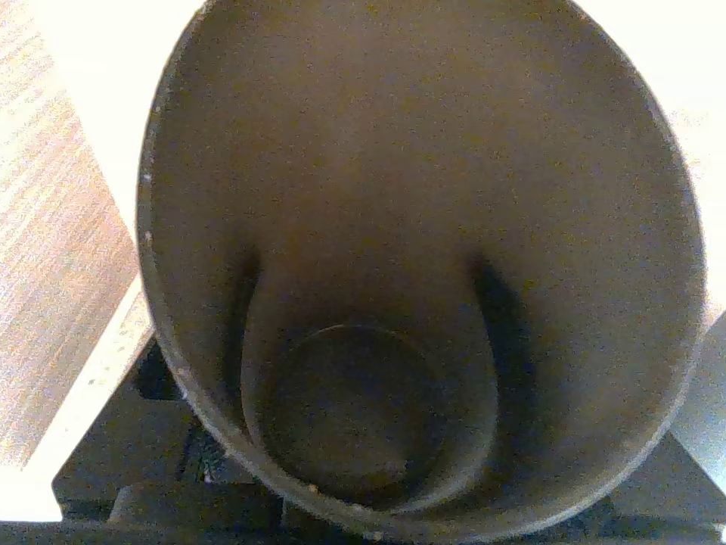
Ranking point (x=11, y=144) and point (x=98, y=305) by distance from the camera, which comes out farther?
point (x=98, y=305)
Say how much deeper point (x=7, y=128) sits than point (x=357, y=280). I need it in centimetres.
3.0
Is point (x=81, y=369) less than 30 cm out from the lens?
yes
